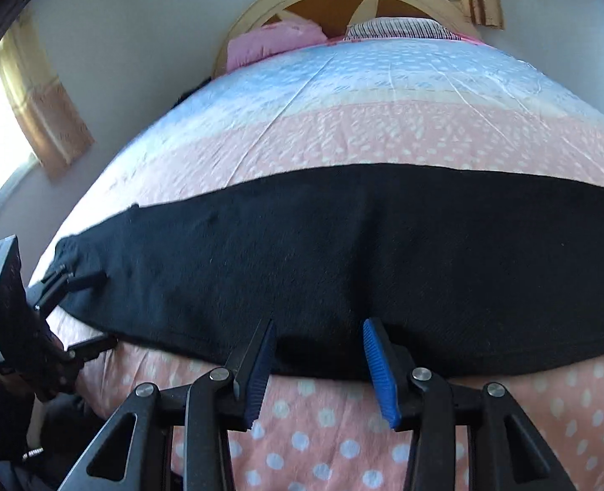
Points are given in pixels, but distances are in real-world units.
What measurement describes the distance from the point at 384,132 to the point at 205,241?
0.728 feet

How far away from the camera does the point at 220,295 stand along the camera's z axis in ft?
0.56

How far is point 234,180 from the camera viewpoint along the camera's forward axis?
11.44 inches

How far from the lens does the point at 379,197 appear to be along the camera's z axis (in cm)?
17.4

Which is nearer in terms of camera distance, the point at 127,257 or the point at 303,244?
the point at 303,244

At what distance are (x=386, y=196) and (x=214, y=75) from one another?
2133 mm

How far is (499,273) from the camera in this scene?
11.6 cm

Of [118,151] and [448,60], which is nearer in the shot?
[448,60]

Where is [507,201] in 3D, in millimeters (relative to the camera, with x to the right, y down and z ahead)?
(150, -34, 144)

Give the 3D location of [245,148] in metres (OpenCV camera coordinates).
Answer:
(-0.082, -0.140, 0.349)

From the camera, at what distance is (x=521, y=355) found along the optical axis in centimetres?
8.8

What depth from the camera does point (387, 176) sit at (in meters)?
0.19

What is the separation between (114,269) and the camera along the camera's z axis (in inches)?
9.57

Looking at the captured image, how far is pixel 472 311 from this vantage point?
0.361 feet

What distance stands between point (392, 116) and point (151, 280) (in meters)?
0.34

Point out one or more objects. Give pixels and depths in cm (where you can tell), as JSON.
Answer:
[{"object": "striped pillow", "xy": [399, 27]}, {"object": "pink pillow", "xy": [272, 39], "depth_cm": 107.6}]

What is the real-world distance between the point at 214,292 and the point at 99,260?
23.5cm

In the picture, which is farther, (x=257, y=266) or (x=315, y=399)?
(x=257, y=266)
